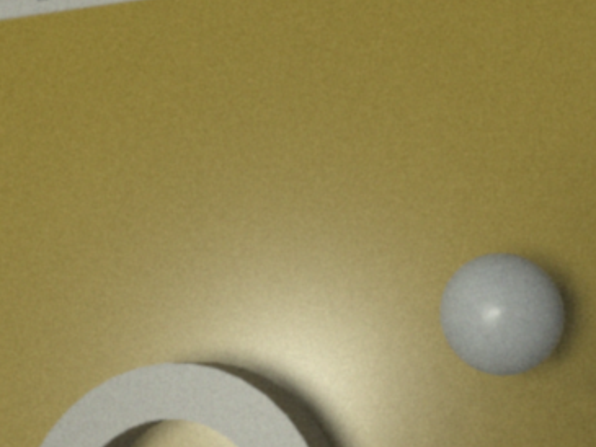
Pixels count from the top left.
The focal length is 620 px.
depth to the ball seen at (502, 314) (millimetres): 179
the spot at pixel (573, 103) z-depth (millimetres): 223
the spot at pixel (516, 85) distance from lens (millimetres): 231
